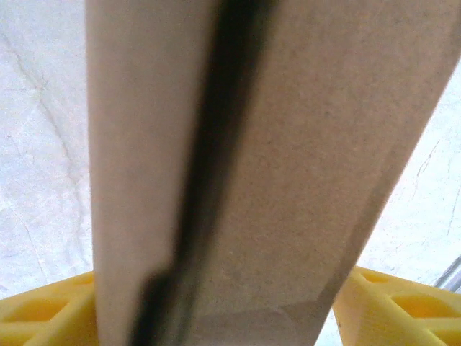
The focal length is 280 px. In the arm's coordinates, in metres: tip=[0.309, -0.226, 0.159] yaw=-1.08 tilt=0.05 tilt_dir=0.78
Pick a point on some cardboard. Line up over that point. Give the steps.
Cardboard: at (354, 73)
Going straight down, the gripper lands at: (228, 281)
Offset right in the image ≈ 0.022 m
Offset up in the image ≈ 0.065 m
Image right, in the arm's axes = (cos(yaw), sin(yaw)) = (cos(-1.08), sin(-1.08)) = (0.471, -0.882)
Image up, in the arm's axes = (-sin(yaw), cos(yaw)) = (0.882, 0.471)
Move = offset right × image right + offset up × image up = 0.022 × (0.471, -0.882) + 0.065 × (0.882, 0.471) = (0.068, 0.011) m
Goal = tip + move = (0.309, -0.226) + (0.068, 0.011) = (0.377, -0.215) m
Length of the move = √(0.068² + 0.011²) = 0.069 m
Lined up to begin with (within 0.02 m)? 0.069 ≥ 0.02, so no
